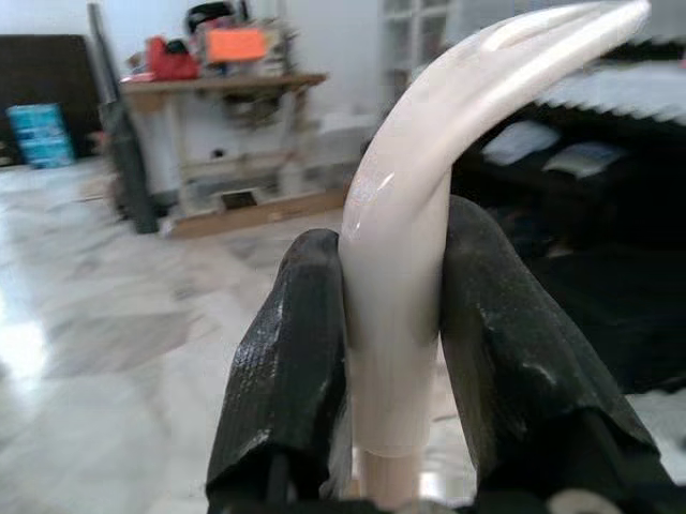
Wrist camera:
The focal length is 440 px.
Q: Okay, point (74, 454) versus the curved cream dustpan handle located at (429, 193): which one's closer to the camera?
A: the curved cream dustpan handle located at (429, 193)
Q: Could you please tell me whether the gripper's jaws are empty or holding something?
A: Holding something
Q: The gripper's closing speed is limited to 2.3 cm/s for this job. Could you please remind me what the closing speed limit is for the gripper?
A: The gripper's closing speed limit is 2.3 cm/s.
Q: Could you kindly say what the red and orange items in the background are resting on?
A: On a wooden table
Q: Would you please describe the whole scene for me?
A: Two dark gripper fingers hold a glossy, cream-coloured object with a curved top in the foreground. Behind it is a blurry room with a pale, shiny floor and a wooden table against the wall with red and orange things on it. A dark area with white items is on the right, and a blue box is at the far left.
